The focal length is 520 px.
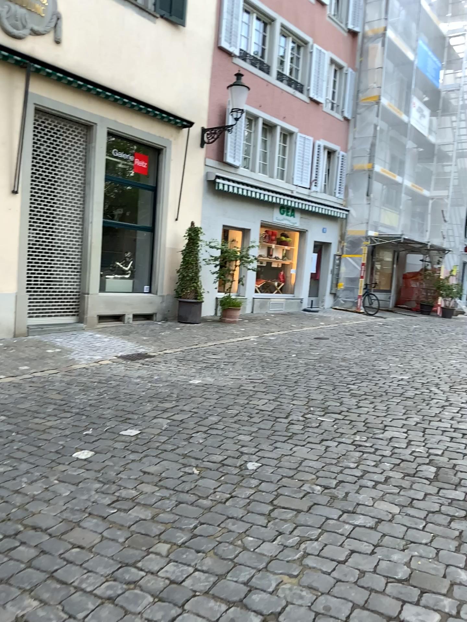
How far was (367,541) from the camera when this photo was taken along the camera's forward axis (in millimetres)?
2533

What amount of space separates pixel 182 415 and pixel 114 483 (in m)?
1.51

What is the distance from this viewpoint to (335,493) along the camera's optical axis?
3070 millimetres

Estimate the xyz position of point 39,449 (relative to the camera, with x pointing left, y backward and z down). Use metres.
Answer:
(1.45, -3.85, 1.04)

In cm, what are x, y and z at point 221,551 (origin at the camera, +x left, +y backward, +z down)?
(6, -245, 114)

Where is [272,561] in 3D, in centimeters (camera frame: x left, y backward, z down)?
(-17, -236, 115)

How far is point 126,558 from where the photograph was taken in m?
2.40

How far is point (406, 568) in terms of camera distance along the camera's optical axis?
232 cm

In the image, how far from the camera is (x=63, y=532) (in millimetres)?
2652

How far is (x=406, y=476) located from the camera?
333cm

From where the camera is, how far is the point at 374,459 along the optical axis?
3.63m

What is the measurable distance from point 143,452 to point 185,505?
0.94 meters

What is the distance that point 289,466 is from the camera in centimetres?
350

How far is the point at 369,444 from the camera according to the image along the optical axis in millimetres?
3934
